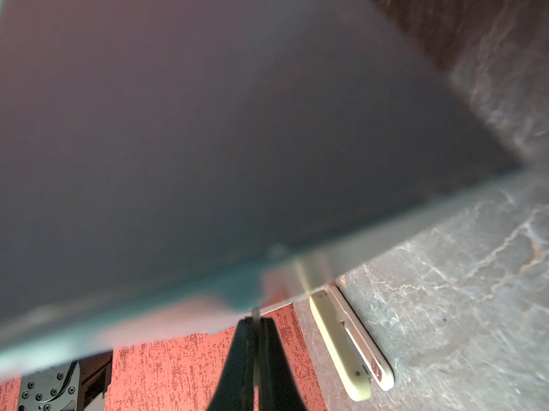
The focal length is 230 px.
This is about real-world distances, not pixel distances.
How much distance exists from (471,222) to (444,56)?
0.074m

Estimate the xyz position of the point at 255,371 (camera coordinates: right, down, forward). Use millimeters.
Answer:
(-6, 48, 72)

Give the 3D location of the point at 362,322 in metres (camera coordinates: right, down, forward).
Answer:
(0.094, 0.118, 0.261)

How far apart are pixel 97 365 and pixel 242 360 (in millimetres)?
300

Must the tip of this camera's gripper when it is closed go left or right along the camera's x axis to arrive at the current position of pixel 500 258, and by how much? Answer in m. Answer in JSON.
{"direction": "right", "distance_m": 0.108}

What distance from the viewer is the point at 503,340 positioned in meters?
0.122

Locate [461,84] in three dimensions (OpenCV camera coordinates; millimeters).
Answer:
(81, -49, 107)

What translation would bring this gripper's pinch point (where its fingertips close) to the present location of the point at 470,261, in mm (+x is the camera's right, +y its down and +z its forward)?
(106, -23, 30)

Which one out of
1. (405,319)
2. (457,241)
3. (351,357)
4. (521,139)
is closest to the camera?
(521,139)

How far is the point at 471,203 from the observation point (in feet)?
0.376

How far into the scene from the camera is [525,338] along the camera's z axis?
0.113m

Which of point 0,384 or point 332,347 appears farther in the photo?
point 0,384

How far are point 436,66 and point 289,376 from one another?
0.137 meters

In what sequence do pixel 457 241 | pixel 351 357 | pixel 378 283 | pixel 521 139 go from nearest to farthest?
pixel 521 139 → pixel 457 241 → pixel 378 283 → pixel 351 357

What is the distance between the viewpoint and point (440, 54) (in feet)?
0.365

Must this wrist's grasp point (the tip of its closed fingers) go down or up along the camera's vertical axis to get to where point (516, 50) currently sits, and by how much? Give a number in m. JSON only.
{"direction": "up", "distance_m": 0.100}

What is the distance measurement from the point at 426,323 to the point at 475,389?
35mm

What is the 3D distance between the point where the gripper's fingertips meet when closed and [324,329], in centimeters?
19.7

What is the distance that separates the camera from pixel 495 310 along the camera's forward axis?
12.1 cm

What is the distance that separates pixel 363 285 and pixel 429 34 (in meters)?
0.194

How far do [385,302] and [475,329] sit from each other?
7.8 cm

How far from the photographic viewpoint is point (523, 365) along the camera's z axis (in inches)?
4.58

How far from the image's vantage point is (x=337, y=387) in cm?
42.4

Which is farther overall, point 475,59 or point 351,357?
point 351,357

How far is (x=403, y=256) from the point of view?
172mm

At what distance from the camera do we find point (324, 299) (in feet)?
0.943
